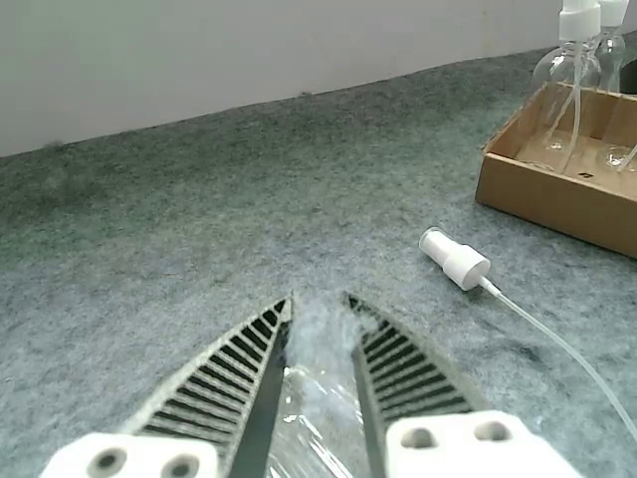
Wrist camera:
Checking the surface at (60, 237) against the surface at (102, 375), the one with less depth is the surface at (102, 375).
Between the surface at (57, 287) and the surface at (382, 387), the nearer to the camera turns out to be the surface at (382, 387).
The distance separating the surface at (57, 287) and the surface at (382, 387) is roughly 25.2 cm.
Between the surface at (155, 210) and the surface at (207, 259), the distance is 7.2 cm.
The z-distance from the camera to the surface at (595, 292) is 26.5 cm.
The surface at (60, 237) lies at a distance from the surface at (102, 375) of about 12.9 cm.
